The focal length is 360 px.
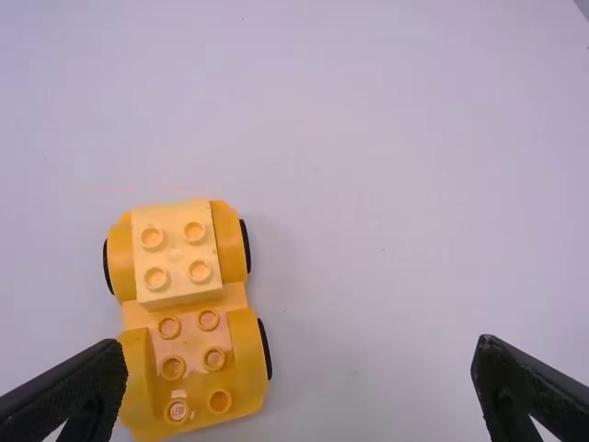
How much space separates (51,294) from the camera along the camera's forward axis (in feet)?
0.536

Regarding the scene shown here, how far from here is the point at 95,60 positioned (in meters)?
0.216

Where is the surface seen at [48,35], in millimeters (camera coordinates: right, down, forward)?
(-150, -115, 217)

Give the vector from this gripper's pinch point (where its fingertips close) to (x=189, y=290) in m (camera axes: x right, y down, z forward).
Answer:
(-0.041, -0.010, 0.041)

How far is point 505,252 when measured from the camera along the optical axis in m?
0.214

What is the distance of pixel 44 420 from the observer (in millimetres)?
67

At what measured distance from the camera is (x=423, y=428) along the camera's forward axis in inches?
6.63

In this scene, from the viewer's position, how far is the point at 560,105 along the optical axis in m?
0.274

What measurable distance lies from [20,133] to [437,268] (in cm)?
23.8

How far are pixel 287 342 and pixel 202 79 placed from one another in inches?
6.48

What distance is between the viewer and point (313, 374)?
169 mm

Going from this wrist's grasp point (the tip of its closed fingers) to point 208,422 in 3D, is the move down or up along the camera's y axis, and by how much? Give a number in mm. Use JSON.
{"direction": "down", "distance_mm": 41}

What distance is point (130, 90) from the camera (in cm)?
21.2

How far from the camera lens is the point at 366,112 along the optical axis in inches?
9.30

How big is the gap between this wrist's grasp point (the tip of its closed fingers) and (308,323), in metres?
0.084

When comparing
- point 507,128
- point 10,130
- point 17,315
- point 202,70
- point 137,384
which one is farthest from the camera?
point 507,128

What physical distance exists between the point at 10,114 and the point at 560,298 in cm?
32.6

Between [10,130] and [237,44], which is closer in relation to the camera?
[10,130]

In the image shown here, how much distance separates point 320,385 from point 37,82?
0.226 m

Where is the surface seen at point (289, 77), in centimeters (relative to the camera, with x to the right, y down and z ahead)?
(-0.4, -9.7, 23.6)

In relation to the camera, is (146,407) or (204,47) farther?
(204,47)

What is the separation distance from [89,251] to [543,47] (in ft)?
1.207

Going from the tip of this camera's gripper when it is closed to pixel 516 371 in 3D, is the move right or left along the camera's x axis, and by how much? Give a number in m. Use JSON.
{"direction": "right", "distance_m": 0.046}

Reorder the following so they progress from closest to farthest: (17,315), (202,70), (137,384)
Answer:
(137,384) < (17,315) < (202,70)

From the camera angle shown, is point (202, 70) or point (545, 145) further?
point (545, 145)

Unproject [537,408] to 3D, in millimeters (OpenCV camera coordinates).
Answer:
(47, 36, 70)

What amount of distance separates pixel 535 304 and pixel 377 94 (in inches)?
6.36
